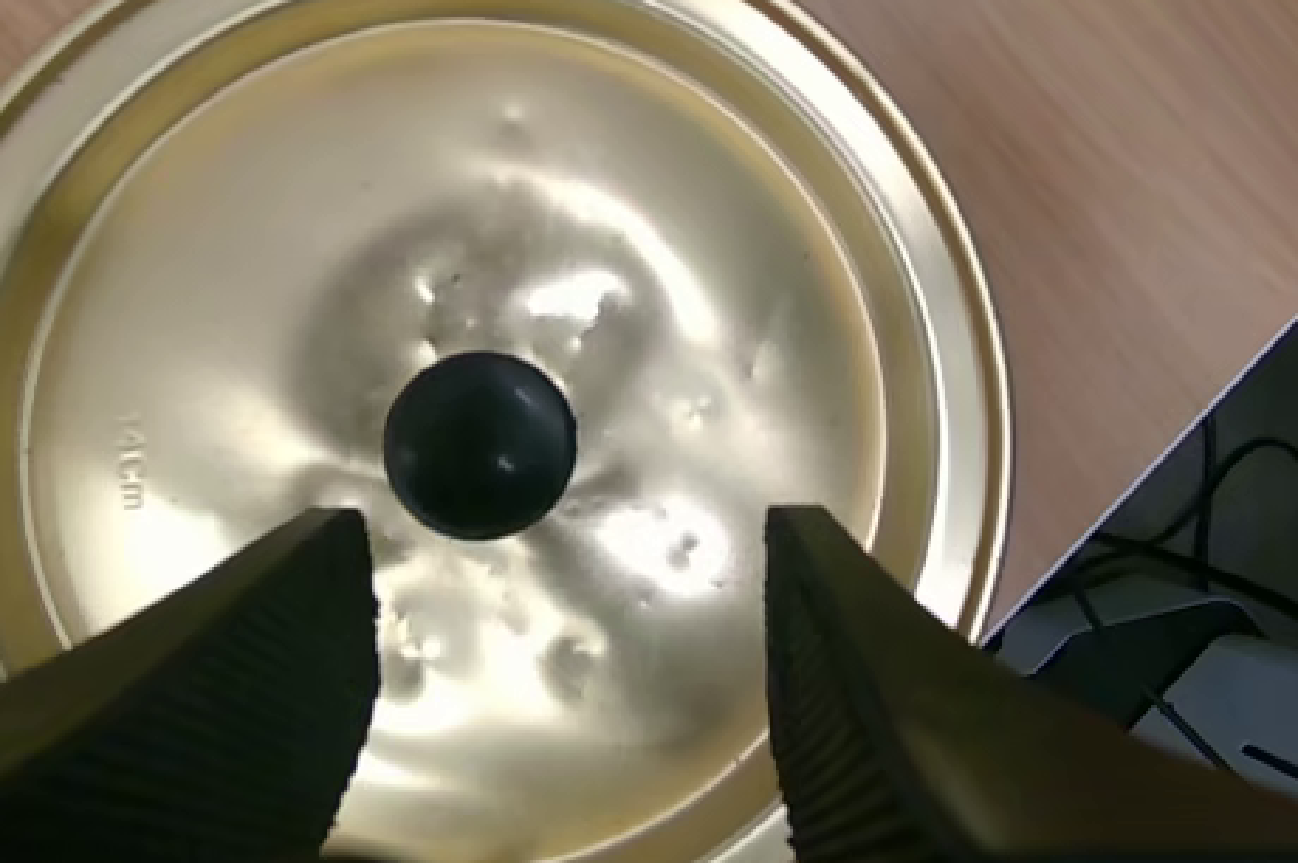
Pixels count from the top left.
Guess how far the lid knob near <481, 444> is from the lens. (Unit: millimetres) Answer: 154mm
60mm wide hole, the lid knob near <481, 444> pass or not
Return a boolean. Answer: true
